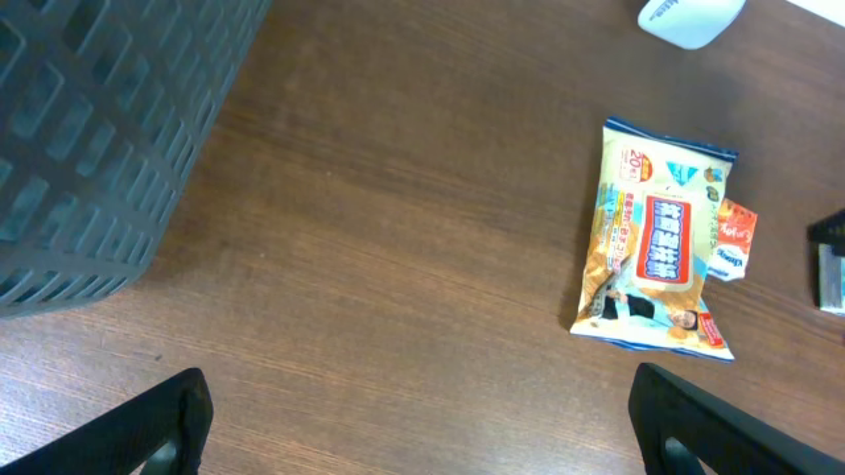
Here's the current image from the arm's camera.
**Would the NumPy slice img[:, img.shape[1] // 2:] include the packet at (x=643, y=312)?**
yes

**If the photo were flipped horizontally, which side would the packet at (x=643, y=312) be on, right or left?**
left

